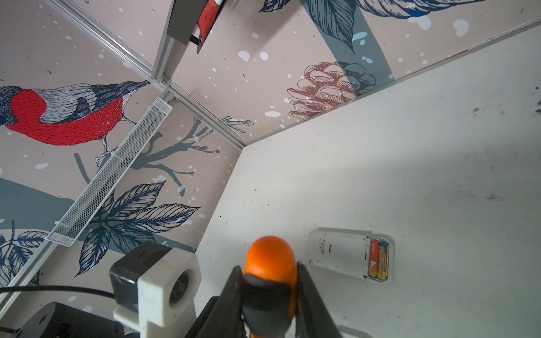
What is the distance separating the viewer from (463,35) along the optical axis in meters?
0.326

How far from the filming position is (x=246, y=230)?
1.692 ft

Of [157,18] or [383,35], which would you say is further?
[157,18]

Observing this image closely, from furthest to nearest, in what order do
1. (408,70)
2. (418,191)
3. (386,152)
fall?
1. (408,70)
2. (386,152)
3. (418,191)

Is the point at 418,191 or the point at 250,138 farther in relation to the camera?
the point at 250,138

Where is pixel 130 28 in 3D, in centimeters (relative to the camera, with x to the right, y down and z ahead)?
(-43.2, -40.0, 58.8)

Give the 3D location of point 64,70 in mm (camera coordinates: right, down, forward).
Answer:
(-620, -268, 572)

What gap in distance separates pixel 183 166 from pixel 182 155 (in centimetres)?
4.0

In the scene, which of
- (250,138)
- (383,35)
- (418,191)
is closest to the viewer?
(418,191)

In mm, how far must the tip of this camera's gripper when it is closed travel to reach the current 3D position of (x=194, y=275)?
71

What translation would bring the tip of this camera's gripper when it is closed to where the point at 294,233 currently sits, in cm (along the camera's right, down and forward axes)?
(5.2, 7.9, 29.4)

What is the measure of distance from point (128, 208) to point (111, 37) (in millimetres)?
535

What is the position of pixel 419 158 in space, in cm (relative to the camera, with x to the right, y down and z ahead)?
(22.4, -1.0, 28.5)

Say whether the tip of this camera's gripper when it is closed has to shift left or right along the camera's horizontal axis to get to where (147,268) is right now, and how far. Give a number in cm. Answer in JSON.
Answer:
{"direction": "left", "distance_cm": 7.3}

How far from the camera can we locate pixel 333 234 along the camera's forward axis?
0.306 metres

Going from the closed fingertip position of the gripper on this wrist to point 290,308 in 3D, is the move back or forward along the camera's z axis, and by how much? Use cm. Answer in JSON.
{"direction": "back", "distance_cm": 2.6}

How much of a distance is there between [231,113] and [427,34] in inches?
23.68

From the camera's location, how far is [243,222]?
54.9cm

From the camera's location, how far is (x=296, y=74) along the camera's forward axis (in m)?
0.519

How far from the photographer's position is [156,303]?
108 millimetres

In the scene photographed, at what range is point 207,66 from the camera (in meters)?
0.610

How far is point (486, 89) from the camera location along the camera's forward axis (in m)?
0.265

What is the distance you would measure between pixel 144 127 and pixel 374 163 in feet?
2.222

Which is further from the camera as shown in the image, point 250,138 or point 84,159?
point 250,138

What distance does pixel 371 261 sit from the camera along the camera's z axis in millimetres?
249

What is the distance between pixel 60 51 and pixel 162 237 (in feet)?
2.046

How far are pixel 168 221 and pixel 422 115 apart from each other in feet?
2.561
